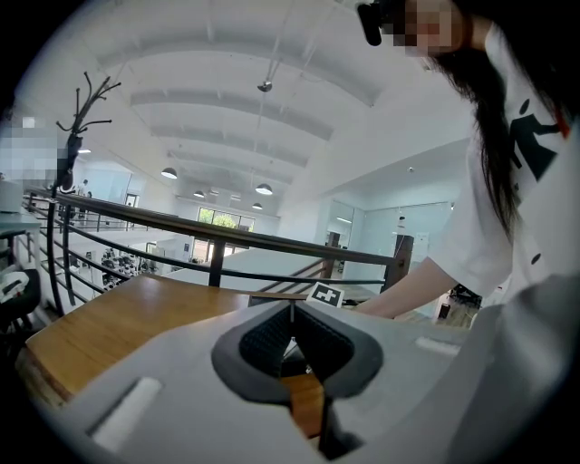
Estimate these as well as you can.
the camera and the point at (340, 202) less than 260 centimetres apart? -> no
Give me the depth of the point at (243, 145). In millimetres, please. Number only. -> 3590
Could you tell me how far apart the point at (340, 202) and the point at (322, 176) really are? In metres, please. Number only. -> 1.237
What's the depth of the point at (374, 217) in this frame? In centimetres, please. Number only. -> 371.4
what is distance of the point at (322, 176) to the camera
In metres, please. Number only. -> 3.109
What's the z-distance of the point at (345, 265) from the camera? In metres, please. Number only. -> 4.057
